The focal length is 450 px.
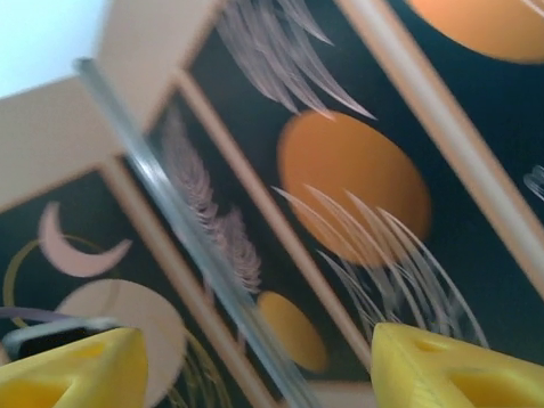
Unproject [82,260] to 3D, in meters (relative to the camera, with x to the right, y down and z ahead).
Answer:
(-0.357, 0.106, 0.834)

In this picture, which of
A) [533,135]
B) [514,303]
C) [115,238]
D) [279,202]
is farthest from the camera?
[115,238]

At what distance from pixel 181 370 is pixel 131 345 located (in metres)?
0.846

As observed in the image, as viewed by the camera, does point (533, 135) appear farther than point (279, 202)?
No

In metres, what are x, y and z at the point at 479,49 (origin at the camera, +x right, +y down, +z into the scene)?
(0.184, -0.138, 0.402)

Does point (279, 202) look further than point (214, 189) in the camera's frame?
No

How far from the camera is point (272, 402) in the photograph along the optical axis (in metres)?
0.932

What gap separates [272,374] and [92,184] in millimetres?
534

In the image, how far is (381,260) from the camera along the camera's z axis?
617 mm

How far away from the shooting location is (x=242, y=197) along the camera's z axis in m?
0.782

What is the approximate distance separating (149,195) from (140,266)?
0.149 m

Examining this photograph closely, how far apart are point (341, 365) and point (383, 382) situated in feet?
2.532

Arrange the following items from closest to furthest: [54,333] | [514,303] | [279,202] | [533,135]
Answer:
[54,333]
[533,135]
[514,303]
[279,202]

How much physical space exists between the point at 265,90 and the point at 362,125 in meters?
0.157

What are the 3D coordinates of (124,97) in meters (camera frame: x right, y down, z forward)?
(-0.305, -0.221, 0.910)

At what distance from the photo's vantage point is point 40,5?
210.8 centimetres

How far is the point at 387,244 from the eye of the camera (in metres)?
0.596

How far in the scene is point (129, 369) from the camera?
8.4 cm

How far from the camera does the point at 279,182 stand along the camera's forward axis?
2.261 ft

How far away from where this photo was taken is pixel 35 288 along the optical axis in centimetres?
78.1

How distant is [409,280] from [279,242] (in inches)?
9.38

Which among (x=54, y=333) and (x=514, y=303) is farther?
(x=514, y=303)

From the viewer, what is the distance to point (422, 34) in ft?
1.413
